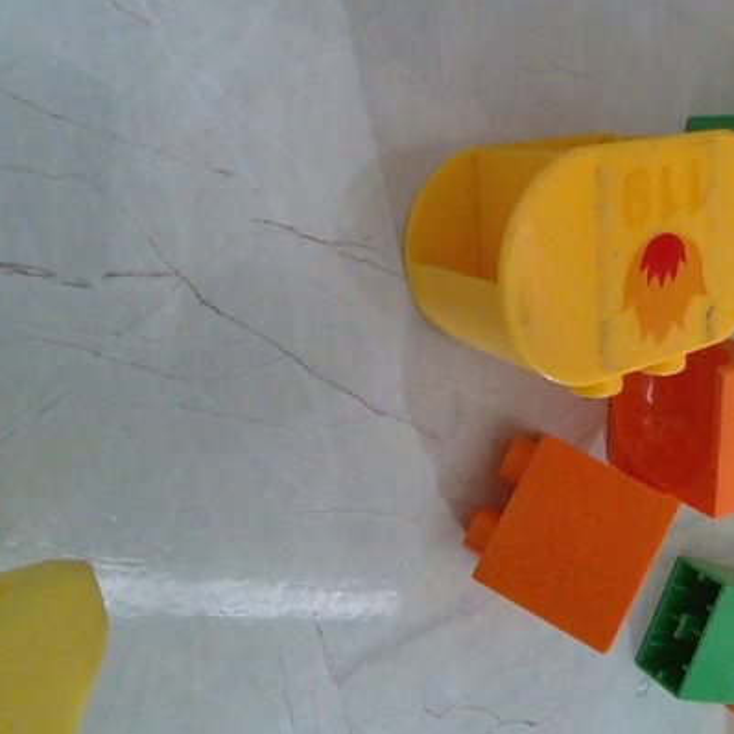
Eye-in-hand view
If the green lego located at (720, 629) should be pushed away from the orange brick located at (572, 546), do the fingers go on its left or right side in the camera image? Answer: left
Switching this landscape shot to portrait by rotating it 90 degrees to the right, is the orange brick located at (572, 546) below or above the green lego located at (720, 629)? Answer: above
